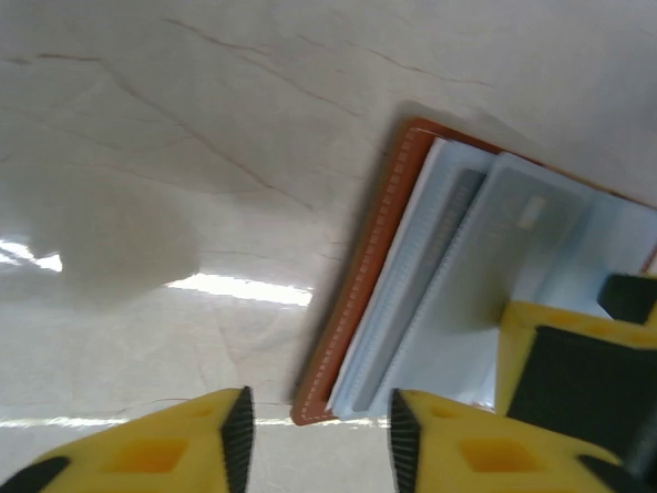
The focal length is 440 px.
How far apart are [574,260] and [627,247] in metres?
0.034

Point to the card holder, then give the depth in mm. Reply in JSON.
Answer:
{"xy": [413, 301], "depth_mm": 137}

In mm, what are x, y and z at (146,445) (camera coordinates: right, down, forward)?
(-29, 32, 69)

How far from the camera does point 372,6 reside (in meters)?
0.101

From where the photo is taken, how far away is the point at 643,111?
15.7cm

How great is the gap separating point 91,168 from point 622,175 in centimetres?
18.1

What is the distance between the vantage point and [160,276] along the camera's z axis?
0.355ft

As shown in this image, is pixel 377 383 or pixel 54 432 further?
pixel 377 383

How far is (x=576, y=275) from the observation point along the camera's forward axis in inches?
6.73

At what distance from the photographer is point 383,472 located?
0.192 metres

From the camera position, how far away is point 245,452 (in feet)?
0.295

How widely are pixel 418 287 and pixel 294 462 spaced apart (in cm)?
8.5

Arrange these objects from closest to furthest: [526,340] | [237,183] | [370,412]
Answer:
[237,183] < [526,340] < [370,412]

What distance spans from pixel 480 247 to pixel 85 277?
0.112m

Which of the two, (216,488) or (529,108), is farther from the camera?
(529,108)

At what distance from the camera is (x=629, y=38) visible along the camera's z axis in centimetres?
13.9

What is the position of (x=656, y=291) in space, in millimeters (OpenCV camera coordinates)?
(128, 18, 171)

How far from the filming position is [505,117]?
5.19 inches
